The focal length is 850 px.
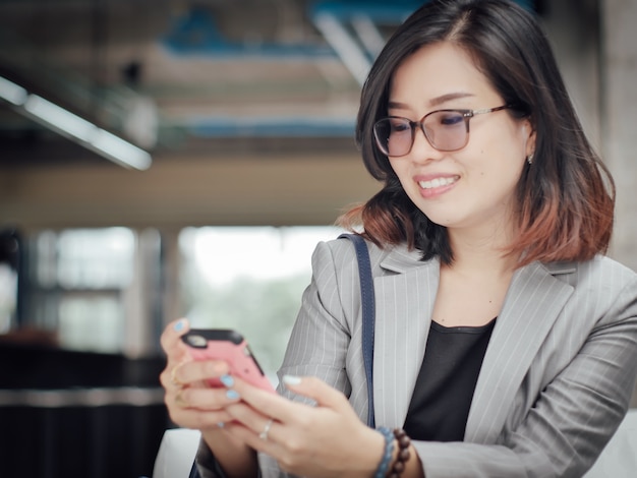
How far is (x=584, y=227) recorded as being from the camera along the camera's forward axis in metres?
1.69

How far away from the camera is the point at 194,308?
43.9 ft

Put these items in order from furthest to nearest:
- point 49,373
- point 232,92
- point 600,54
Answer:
1. point 232,92
2. point 49,373
3. point 600,54

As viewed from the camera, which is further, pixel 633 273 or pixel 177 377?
pixel 633 273

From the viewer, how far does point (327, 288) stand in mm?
1708

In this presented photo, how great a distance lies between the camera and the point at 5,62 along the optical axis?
6.57 m

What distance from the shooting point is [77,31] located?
345 inches

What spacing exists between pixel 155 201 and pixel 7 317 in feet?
9.78

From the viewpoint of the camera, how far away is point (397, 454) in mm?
1354

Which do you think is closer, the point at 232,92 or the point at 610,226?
the point at 610,226

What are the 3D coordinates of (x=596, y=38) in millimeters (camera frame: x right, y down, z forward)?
(1814, -1310, 5516)

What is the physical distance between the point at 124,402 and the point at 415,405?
5.27m

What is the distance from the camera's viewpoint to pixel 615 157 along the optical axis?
15.6 ft

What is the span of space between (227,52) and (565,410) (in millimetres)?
6438

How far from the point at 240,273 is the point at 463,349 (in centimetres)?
1178

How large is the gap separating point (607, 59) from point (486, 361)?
372cm

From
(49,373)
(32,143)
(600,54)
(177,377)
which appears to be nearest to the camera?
(177,377)

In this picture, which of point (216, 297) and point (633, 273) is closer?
point (633, 273)

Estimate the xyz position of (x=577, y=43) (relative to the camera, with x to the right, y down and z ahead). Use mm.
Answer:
(1739, -1315, 5680)

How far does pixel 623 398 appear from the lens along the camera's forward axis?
159cm

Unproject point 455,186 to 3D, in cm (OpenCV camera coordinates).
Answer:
(26, -10, 160)

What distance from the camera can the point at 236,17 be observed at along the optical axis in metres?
8.41

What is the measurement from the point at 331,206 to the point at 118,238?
3391 mm
